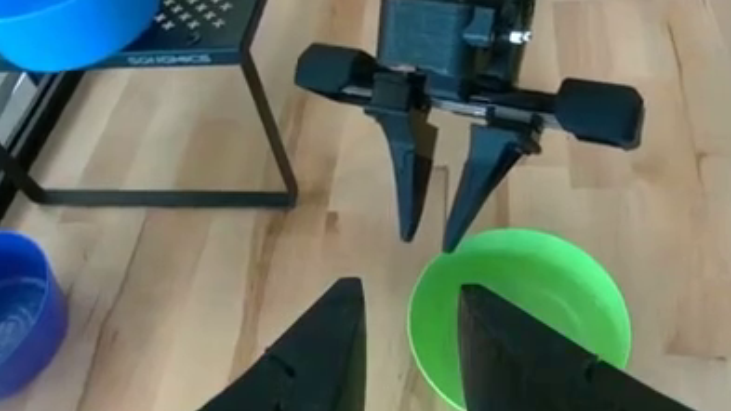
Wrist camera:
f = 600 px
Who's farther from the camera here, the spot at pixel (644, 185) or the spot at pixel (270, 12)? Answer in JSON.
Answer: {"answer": "spot at pixel (270, 12)"}
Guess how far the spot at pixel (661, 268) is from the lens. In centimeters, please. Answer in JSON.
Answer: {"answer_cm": 38.5}
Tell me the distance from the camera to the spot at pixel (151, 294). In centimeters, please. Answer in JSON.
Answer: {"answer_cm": 42.6}
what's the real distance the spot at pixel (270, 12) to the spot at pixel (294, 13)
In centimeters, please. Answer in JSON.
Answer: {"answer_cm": 2.7}
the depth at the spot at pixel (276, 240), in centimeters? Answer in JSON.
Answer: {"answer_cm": 43.9}
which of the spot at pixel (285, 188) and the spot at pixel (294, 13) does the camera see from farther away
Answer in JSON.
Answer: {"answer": "spot at pixel (294, 13)"}
